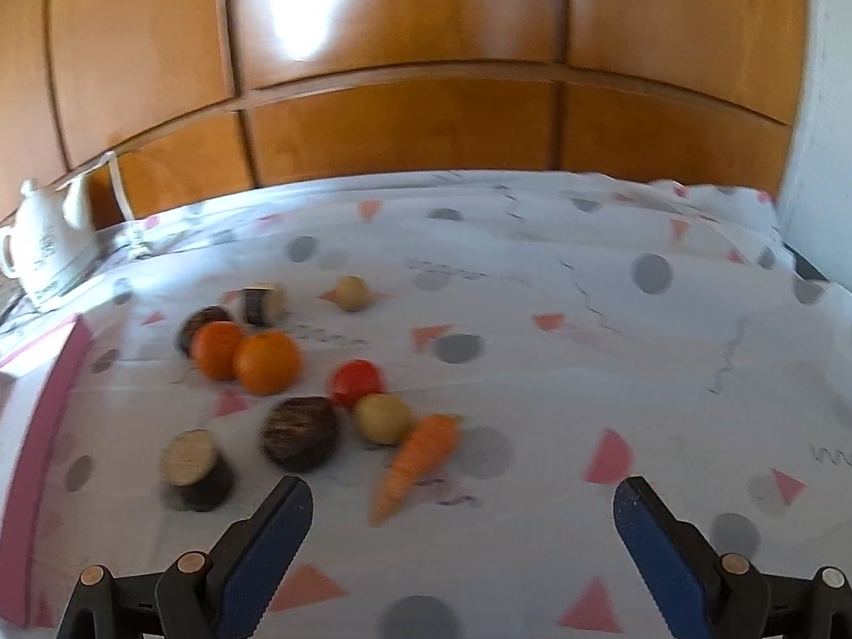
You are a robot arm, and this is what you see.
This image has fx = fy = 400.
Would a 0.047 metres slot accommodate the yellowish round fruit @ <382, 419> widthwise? yes
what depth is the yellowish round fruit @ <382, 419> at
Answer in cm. 18.8 centimetres
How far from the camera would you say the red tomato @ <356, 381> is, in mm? 204 millimetres
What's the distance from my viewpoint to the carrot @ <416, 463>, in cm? 17.4 centimetres
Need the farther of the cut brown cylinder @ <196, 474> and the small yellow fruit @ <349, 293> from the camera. the small yellow fruit
